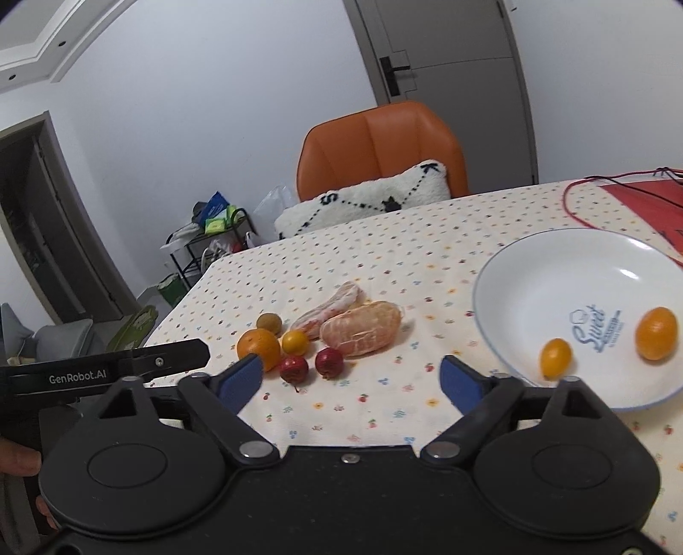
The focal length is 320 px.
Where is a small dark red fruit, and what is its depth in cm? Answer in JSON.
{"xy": [328, 361], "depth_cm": 25.2}
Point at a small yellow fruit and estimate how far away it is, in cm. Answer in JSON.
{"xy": [556, 355], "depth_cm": 17.5}
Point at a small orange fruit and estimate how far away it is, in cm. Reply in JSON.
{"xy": [259, 342], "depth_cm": 27.5}
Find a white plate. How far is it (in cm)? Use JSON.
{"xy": [584, 287], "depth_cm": 23.4}
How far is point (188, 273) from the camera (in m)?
2.194
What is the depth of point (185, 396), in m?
0.073
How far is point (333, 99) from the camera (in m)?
1.599
